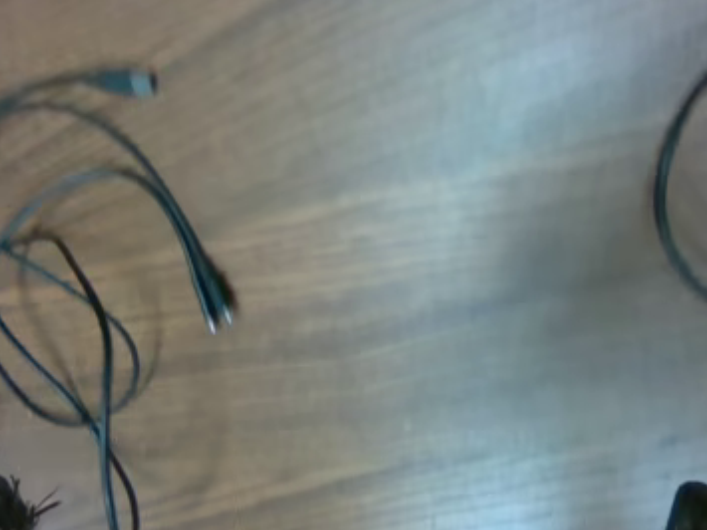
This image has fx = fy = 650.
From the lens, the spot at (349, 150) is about 36.3 centimeters away.
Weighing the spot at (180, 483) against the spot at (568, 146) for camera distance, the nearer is the spot at (568, 146).
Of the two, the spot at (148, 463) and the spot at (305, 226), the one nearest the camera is the spot at (305, 226).
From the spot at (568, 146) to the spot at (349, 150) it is 11.7 centimeters.
